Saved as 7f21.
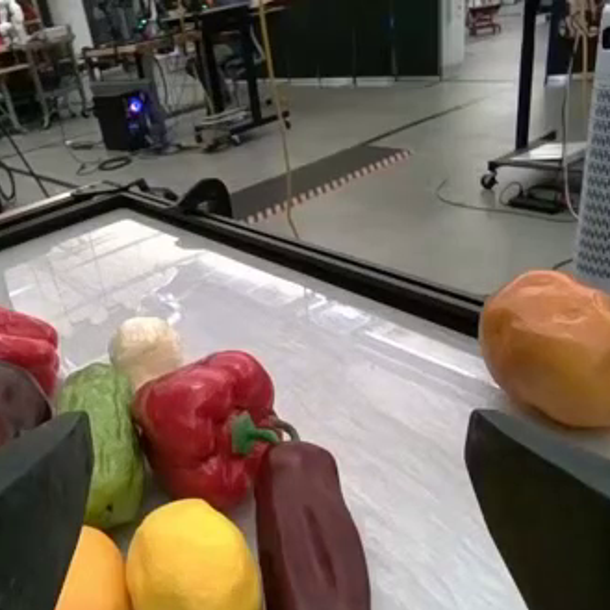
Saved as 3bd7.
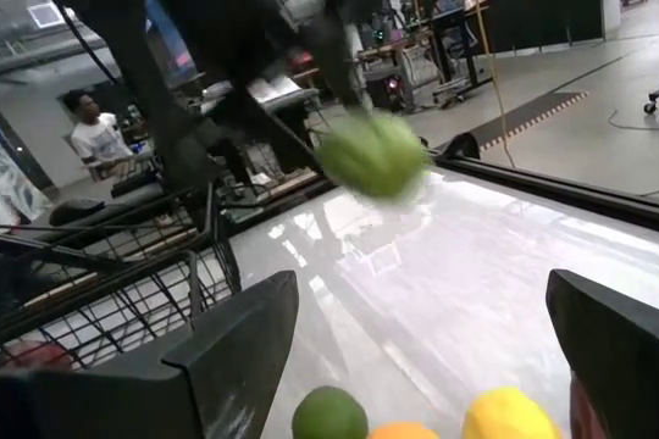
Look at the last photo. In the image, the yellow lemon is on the right.
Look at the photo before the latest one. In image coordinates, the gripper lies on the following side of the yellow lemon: right.
